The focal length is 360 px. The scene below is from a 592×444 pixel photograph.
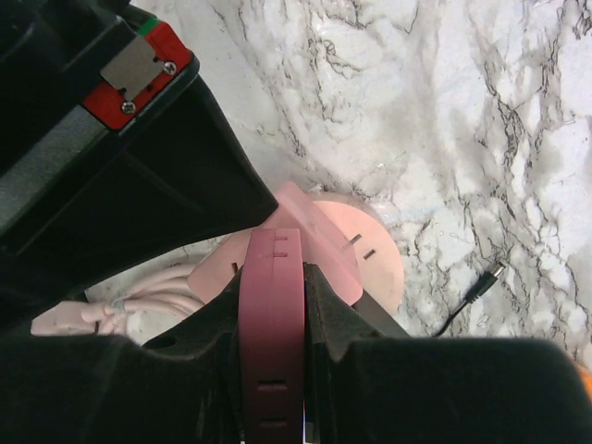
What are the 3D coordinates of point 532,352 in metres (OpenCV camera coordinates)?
(0.022, 0.012, 0.033)

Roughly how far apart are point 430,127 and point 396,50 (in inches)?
2.02

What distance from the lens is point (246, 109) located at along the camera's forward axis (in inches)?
8.79

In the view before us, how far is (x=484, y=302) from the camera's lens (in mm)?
265

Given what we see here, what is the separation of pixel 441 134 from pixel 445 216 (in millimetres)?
55

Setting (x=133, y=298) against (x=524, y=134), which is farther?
(x=133, y=298)

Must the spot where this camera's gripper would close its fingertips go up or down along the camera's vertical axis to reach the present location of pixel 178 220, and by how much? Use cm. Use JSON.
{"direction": "up", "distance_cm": 2.1}

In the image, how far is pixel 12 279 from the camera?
0.270ft

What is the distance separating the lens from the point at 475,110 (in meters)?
0.227

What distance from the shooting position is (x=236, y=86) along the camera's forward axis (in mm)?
219

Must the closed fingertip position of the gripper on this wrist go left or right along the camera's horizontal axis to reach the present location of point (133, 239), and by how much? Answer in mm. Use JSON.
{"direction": "left", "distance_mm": 45}

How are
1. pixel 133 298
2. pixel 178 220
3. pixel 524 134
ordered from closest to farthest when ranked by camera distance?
pixel 178 220, pixel 524 134, pixel 133 298

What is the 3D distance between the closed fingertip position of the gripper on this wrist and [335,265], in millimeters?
24

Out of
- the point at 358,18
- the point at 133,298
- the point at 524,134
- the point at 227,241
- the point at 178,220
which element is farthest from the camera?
the point at 133,298

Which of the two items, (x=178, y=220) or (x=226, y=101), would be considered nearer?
(x=178, y=220)

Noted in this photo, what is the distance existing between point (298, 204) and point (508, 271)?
18.4 cm

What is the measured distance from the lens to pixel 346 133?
229 millimetres

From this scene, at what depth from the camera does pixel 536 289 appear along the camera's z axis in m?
0.263

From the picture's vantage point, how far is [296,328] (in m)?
0.089

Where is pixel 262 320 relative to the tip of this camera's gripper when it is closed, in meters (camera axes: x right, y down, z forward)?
(-0.003, 0.004, -0.061)

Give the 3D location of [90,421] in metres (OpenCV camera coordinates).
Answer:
(-0.017, 0.016, 0.029)

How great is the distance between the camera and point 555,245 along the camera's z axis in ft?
0.834

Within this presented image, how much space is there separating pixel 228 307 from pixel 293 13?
0.184 metres

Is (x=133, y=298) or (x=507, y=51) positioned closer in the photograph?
(x=507, y=51)

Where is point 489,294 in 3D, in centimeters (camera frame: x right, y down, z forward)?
(14.0, 5.1, 26.4)

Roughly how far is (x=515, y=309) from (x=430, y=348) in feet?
0.927

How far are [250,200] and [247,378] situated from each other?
0.072 metres
